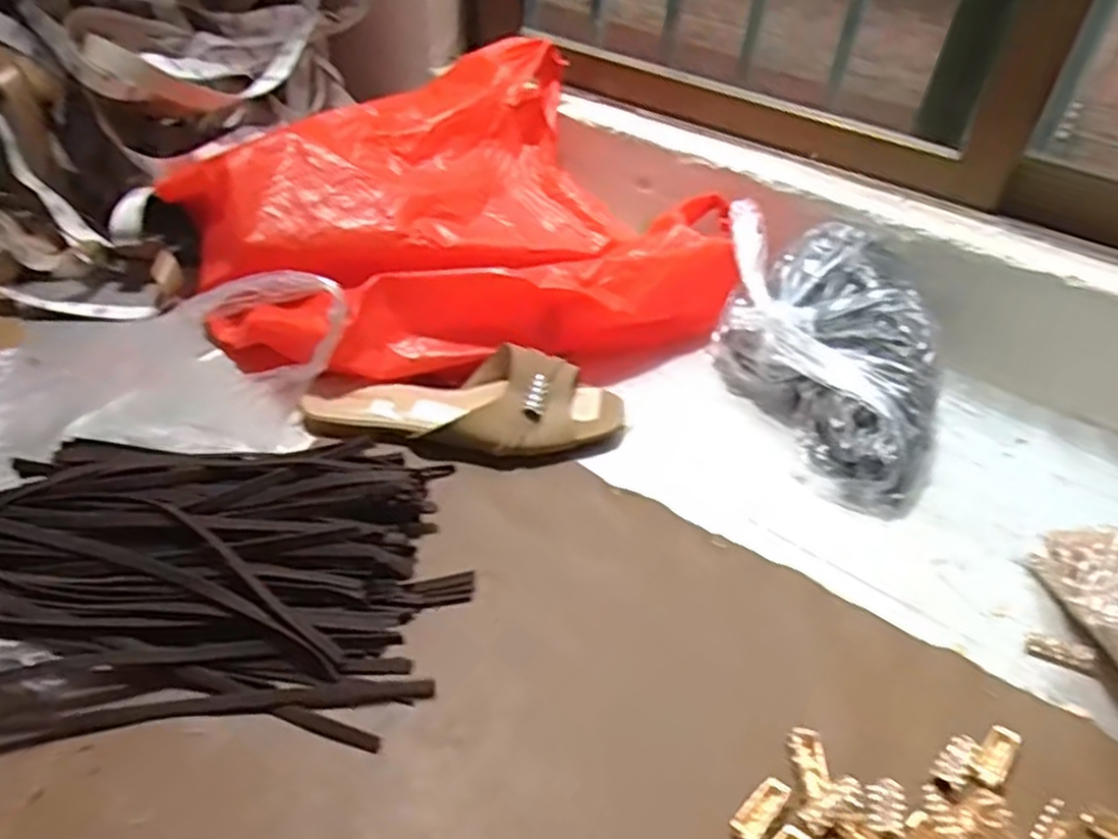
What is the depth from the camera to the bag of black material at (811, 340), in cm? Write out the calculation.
Edges: (843, 222), (843, 505)
True span parallel to the image plane ≈ 23.3 cm
Apparent span = 505 - 222 = 283 px
Focal length ≈ 770 px
Distance from the camera = focal length × true span / apparent span = 770 × 23.3 / 283 = 63.4 cm
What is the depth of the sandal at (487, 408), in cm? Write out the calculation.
Edges: (316, 433), (577, 368)
True span parallel to the image plane ≈ 20.3 cm
Apparent span = √((577 - 316)² + (433 - 368)²) = 269 px
Distance from the camera = focal length × true span / apparent span = 770 × 20.3 / 269 = 58.1 cm
